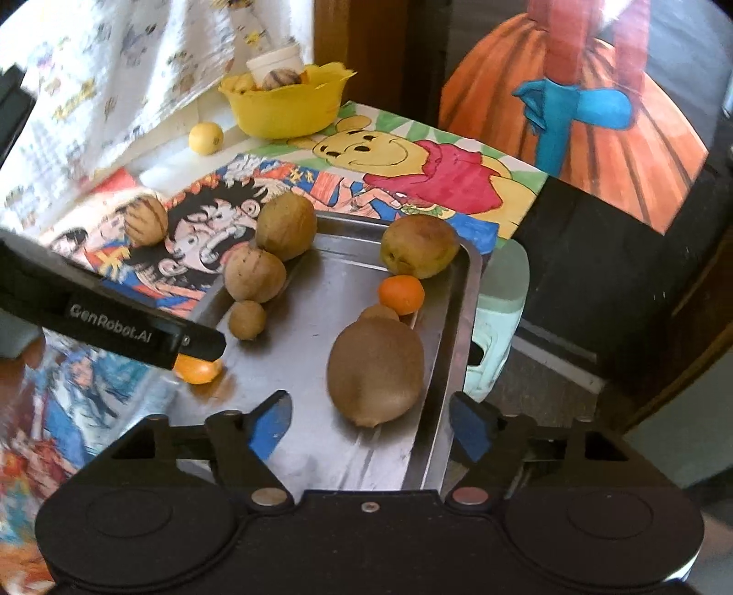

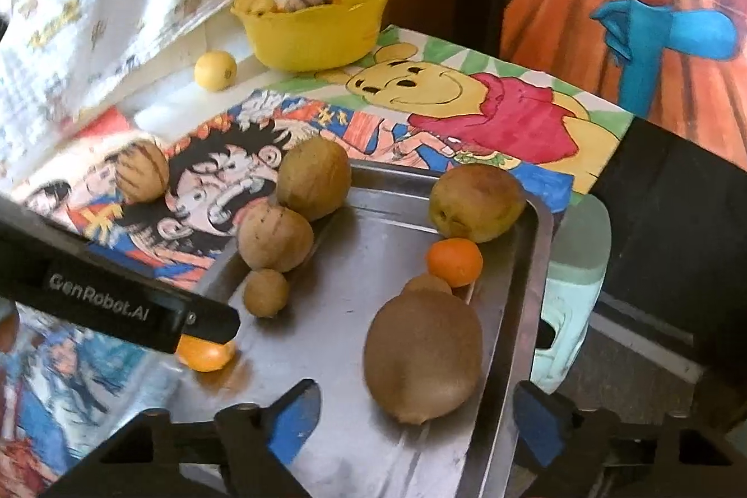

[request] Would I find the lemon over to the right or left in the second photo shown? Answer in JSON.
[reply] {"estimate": "left"}
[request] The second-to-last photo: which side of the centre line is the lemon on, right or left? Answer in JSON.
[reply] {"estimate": "left"}
